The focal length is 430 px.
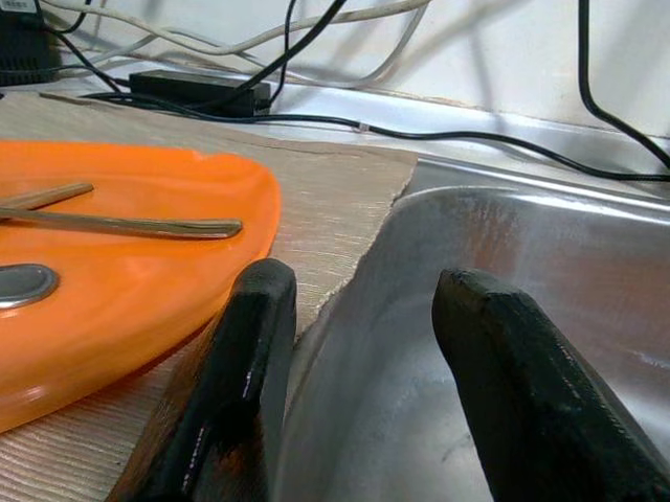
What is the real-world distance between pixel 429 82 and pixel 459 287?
367mm

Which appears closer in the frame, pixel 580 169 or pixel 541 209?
pixel 541 209

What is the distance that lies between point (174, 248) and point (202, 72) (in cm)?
35.3

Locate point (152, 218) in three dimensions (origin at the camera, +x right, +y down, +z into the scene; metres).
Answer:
(-0.087, -0.012, 0.196)

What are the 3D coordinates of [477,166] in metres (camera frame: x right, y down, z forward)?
(0.116, -0.064, 0.343)

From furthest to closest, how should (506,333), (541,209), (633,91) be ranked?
(633,91), (541,209), (506,333)

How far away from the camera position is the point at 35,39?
464mm

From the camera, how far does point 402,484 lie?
289mm

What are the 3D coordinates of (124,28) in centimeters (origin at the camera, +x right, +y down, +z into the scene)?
(-23.9, -24.3, 46.7)

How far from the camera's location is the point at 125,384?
114 millimetres

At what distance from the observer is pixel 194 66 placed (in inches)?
18.17

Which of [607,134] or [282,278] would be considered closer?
[282,278]

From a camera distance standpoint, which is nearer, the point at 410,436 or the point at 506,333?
the point at 506,333

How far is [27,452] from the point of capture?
0.10 meters

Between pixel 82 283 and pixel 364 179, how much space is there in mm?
174

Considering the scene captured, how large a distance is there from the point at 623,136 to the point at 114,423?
0.44 meters

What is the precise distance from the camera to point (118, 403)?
10.7 centimetres

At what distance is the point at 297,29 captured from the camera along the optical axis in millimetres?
386

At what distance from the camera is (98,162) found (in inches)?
9.52

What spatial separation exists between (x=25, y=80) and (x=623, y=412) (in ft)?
1.94

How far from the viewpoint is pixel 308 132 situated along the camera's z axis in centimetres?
40.2

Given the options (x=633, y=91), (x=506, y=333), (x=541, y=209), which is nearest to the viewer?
(x=506, y=333)

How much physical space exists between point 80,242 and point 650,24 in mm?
436
